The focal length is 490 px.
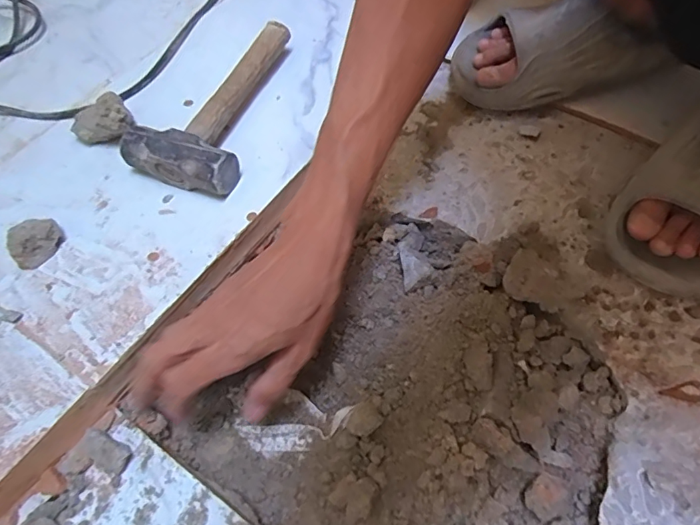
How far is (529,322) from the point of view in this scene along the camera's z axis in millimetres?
416

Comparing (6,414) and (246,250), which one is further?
(246,250)

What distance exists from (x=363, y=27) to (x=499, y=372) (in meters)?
0.28

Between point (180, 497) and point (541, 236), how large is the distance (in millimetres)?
373

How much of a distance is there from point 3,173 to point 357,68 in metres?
0.36

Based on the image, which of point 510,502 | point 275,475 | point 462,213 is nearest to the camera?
point 510,502

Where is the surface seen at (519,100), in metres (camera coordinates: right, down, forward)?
(0.181, -0.173, 0.512)

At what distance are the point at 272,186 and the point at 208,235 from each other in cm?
7.4

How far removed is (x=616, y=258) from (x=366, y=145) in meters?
0.25

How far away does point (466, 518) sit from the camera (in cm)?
36.2

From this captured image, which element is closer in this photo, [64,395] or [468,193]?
[64,395]

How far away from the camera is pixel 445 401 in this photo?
0.39 meters

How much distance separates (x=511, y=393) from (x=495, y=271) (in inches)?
4.14

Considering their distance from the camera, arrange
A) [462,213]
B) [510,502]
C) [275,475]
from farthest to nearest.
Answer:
[462,213] → [275,475] → [510,502]

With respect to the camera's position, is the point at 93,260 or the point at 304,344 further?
the point at 93,260

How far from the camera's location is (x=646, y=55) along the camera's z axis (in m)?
0.49

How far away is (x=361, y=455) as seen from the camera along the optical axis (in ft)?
1.31

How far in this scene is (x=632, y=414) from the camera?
369mm

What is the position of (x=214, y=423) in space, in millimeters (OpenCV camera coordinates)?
(-116, 139, 428)

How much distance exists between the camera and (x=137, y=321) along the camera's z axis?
39.4 cm

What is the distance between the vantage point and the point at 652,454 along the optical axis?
0.35 metres

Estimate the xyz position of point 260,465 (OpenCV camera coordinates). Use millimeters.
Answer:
(-75, 173, 419)

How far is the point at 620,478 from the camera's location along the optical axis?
349 mm
